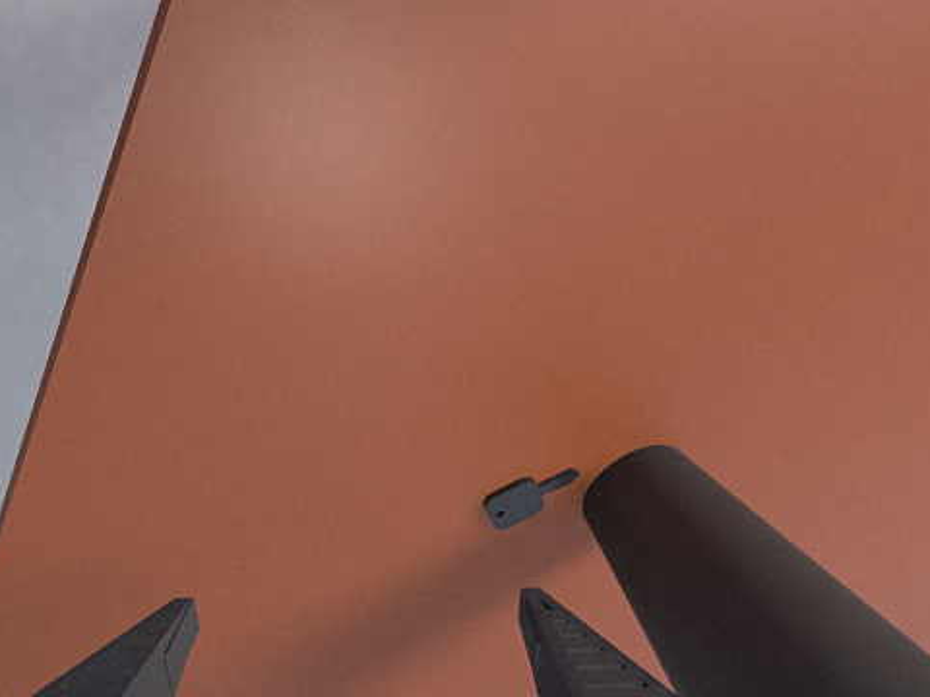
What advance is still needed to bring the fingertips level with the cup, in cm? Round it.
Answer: Around 3 centimetres
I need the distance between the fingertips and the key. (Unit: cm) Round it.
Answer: Around 12 centimetres
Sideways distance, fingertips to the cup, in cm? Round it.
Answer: 12 centimetres right
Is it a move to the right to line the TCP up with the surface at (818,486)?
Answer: Yes
